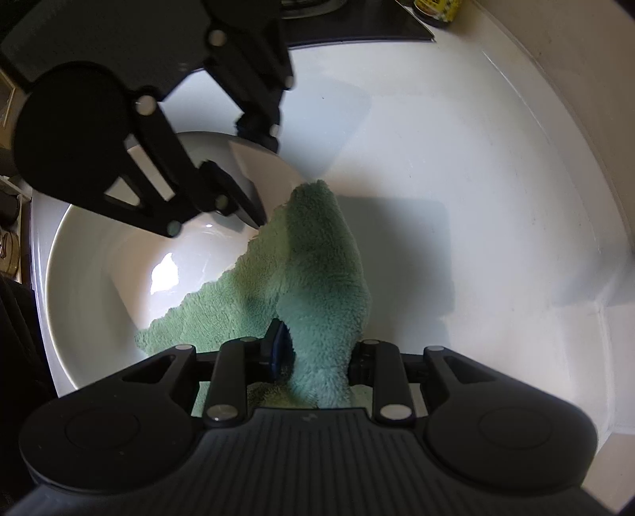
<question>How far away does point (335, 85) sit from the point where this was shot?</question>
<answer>21 centimeters</answer>
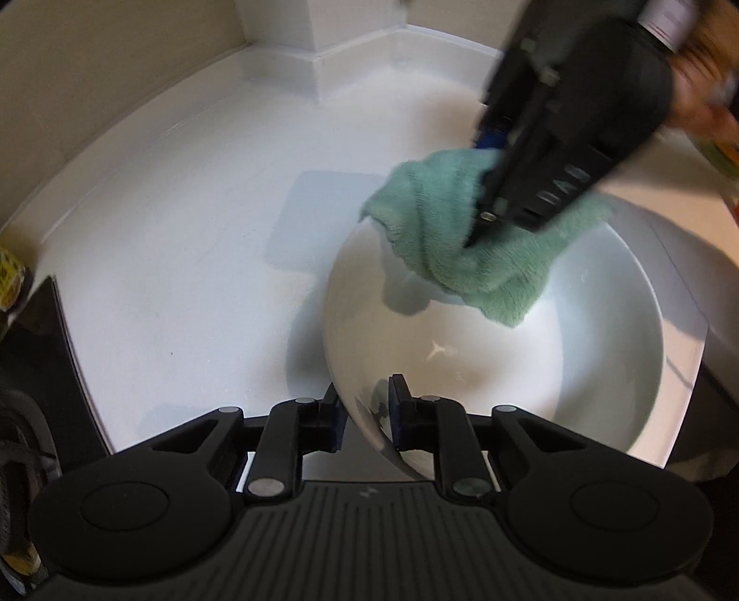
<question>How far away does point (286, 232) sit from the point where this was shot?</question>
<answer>26 centimeters</answer>
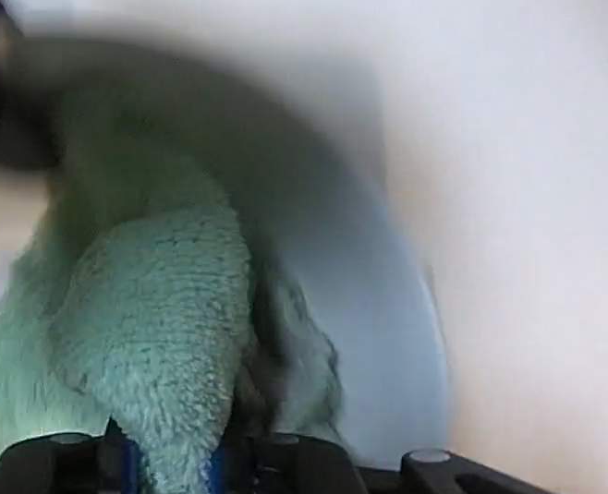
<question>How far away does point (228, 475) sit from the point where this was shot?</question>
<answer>9 centimeters</answer>
